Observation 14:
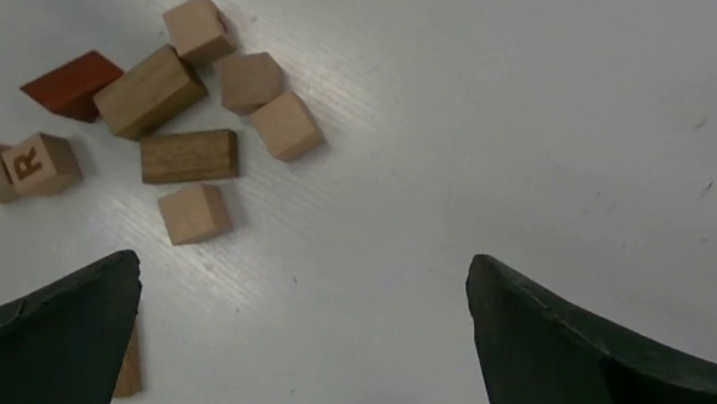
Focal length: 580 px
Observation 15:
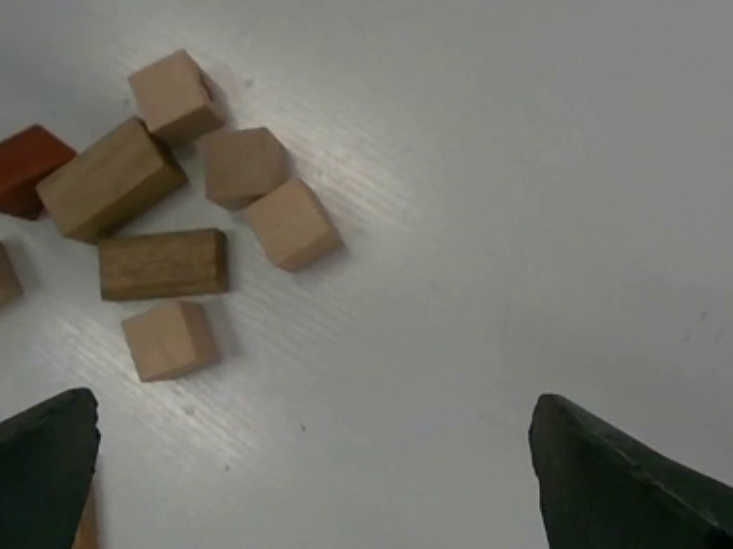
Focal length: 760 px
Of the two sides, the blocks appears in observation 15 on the left.
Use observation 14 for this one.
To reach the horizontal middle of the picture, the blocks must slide right.
